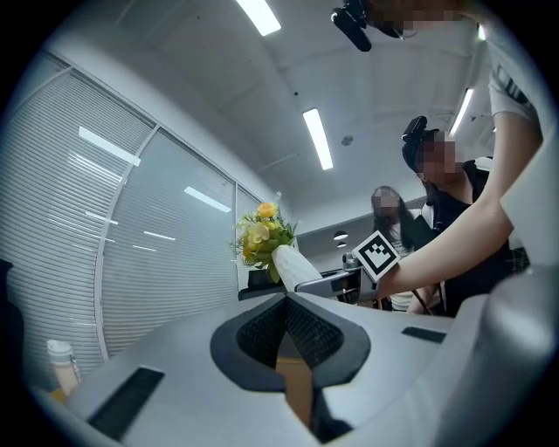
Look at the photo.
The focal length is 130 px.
For the log: distance between the surface at 179,238 and the surface at 236,209? Roughly is fine. Answer: About 79 cm.
Which of these is closer to the viewer: the surface at 174,298 or the flowers? Answer: The flowers.
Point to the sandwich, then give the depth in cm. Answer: Sandwich not found.
